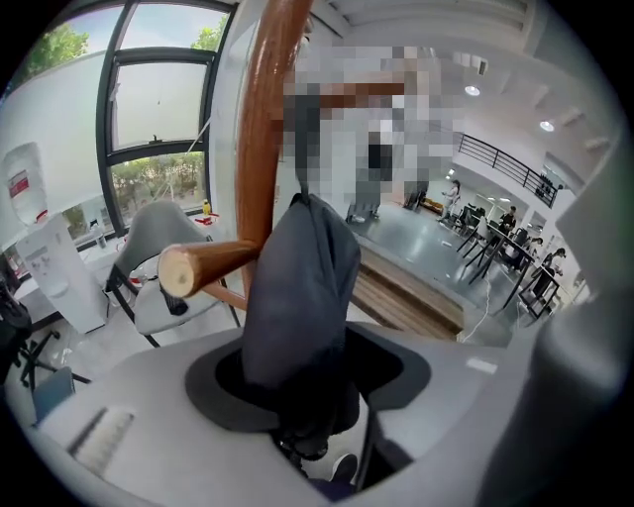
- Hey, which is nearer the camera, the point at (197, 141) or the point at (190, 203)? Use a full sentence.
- Of the point at (197, 141) and the point at (190, 203), the shallower in depth is the point at (197, 141).
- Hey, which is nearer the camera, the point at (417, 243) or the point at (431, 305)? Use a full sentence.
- Of the point at (417, 243) and the point at (431, 305), the shallower in depth is the point at (431, 305).
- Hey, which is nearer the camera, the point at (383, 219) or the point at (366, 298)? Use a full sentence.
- Of the point at (383, 219) and the point at (366, 298), the shallower in depth is the point at (366, 298).
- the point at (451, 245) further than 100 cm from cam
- Yes
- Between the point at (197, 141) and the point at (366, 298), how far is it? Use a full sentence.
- Between the point at (366, 298) and the point at (197, 141), the distance is 203 cm.
